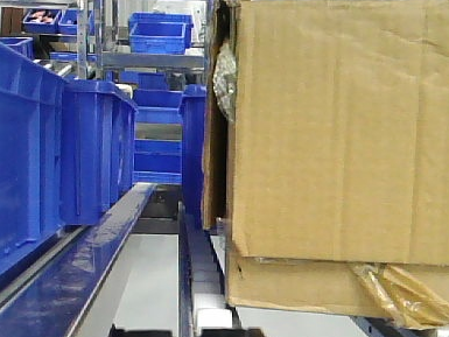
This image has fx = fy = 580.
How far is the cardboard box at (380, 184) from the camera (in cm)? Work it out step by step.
Actual size ≈ 18.4 cm
Edges: (380, 1), (380, 315)
Apparent size = 315 - 1 = 314 px
Depth = focal length * actual size / apparent size = 580 * 18.4 / 314 = 34.0 cm
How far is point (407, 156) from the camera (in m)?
0.336
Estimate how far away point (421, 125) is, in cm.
33.4
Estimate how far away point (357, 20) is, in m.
0.333
